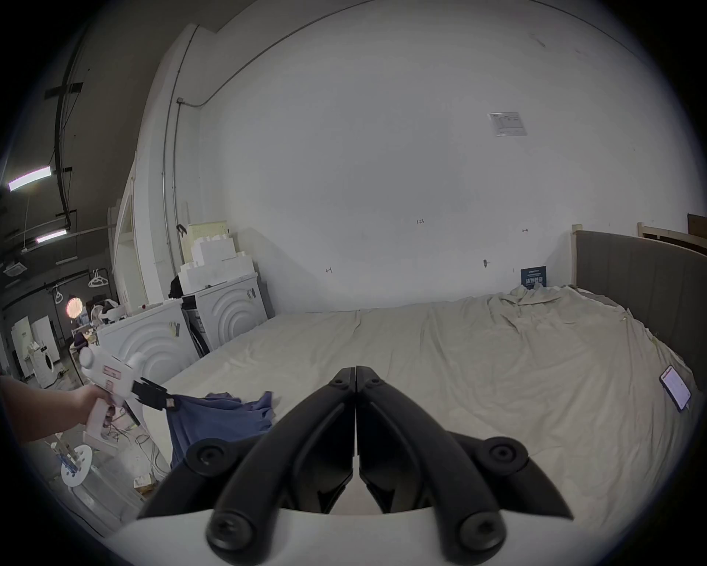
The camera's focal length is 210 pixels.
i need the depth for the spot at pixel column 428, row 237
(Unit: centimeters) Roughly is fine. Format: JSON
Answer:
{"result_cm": 111}
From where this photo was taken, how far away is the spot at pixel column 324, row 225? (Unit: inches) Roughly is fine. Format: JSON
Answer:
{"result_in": 53}
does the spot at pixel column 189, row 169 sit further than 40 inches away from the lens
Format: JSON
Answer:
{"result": true}
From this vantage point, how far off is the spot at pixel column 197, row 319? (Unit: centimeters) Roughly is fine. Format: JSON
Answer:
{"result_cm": 105}
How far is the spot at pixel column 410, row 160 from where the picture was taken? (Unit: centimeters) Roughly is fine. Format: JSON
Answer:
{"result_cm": 104}
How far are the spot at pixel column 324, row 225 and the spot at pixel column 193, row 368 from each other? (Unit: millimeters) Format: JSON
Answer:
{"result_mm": 1155}
